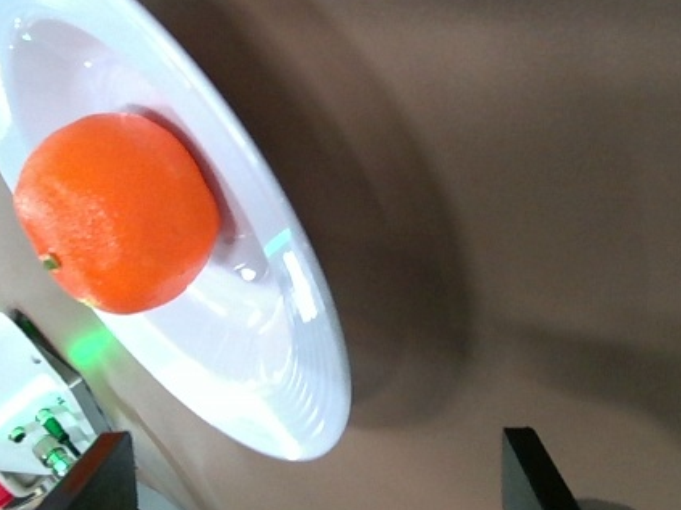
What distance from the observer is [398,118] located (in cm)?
15.9

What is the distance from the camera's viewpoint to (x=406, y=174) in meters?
0.168

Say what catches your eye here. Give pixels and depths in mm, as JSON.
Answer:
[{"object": "plate", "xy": [52, 23], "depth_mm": 202}, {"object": "orange", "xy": [116, 213], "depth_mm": 206}]

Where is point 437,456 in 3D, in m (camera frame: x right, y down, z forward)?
(0.038, 0.078, 0.247)

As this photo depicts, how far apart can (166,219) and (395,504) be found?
7.00 inches

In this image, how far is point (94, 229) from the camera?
208 millimetres

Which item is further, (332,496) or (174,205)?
(332,496)

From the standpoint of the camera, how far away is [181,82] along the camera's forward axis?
6.05 inches

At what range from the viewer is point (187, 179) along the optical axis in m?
0.218

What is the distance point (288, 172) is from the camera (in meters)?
0.207

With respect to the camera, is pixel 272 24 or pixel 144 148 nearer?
pixel 272 24

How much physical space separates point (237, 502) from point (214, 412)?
26.9 centimetres

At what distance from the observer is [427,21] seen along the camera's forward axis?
13.6cm

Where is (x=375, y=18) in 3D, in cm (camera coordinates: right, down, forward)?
(0.8, -5.7, 14.5)

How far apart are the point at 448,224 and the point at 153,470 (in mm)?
650

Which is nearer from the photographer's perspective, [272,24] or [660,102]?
[660,102]

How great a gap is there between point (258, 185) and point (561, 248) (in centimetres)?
7.6

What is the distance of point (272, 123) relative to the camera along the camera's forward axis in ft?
0.647
